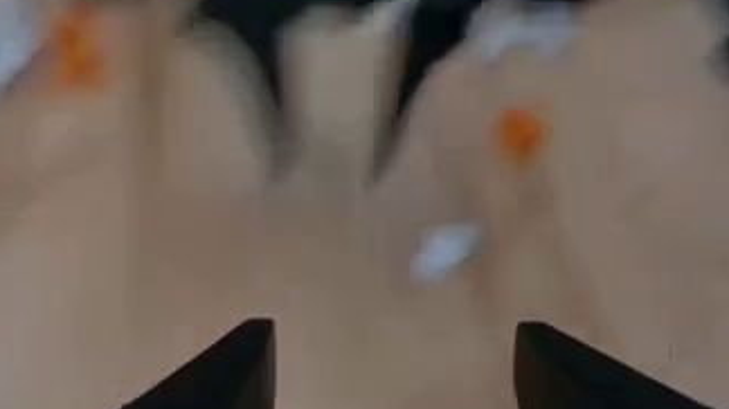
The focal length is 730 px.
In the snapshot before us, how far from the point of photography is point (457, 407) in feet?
0.856

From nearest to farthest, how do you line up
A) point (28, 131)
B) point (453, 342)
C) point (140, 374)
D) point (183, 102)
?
point (140, 374)
point (453, 342)
point (28, 131)
point (183, 102)

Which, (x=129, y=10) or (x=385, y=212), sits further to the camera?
(x=129, y=10)

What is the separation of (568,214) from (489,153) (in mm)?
48

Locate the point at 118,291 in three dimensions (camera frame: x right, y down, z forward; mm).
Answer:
(-96, 34, 280)

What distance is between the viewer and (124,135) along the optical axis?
1.106 feet

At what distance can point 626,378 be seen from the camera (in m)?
0.085

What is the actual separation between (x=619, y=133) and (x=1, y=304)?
0.293 metres

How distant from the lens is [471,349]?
0.277 m

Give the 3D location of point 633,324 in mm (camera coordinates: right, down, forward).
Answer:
(107, 48, 292)

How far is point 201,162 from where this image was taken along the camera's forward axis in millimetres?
329

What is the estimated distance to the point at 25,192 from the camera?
0.309m

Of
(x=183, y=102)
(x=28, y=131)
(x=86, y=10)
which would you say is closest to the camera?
(x=28, y=131)

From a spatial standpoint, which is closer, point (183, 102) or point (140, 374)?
point (140, 374)

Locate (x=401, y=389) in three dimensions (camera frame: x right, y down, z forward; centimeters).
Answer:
(1.3, 6.8, 26.4)

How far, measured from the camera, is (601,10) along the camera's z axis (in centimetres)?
44.1

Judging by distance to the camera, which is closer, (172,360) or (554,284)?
(172,360)

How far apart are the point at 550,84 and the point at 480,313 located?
0.156 meters

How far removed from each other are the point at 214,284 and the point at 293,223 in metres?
0.044

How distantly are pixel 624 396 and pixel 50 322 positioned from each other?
0.240 meters

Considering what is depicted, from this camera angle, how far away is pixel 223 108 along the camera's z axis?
0.355 metres

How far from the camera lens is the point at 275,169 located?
331 millimetres

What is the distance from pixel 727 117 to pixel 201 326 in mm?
289
